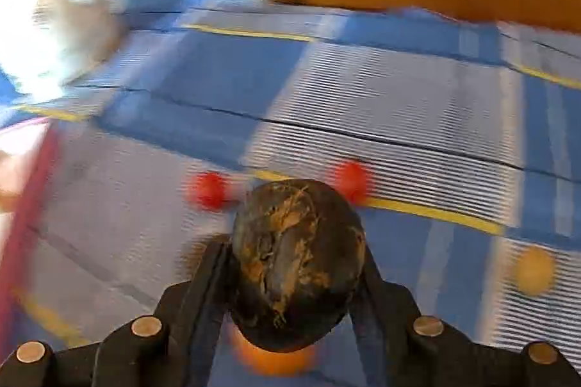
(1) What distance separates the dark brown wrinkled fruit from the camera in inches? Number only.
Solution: 3.6
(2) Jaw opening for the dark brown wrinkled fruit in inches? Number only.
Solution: 1.3
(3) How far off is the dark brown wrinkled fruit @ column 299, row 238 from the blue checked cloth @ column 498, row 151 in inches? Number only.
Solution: 8.1
